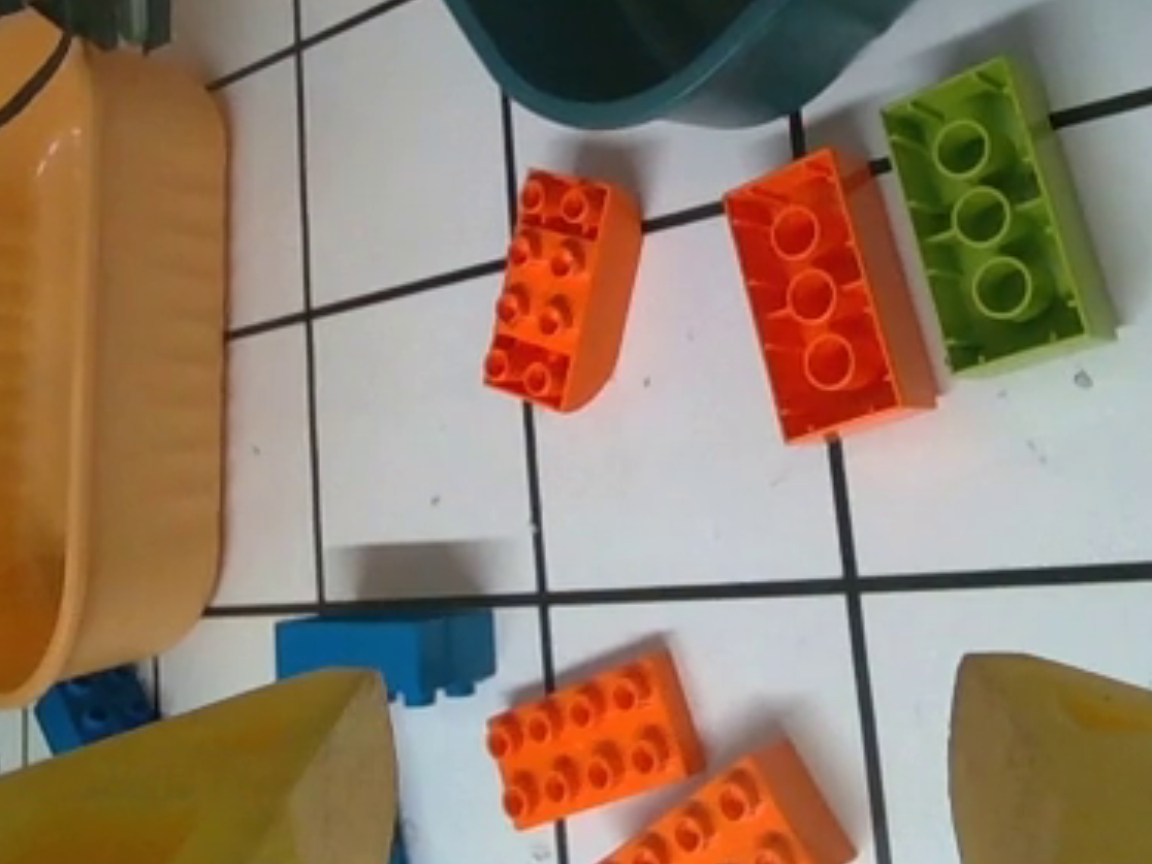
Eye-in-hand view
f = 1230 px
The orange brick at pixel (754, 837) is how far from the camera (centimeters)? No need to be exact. 28 centimeters.
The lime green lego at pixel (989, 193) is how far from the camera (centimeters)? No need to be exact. 26 centimeters.
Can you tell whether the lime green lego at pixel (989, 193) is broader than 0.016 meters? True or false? true
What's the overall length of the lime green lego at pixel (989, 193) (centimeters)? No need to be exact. Looks like 6 centimeters.
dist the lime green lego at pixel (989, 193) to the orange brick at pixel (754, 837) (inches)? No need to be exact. About 6 inches, straight-line.
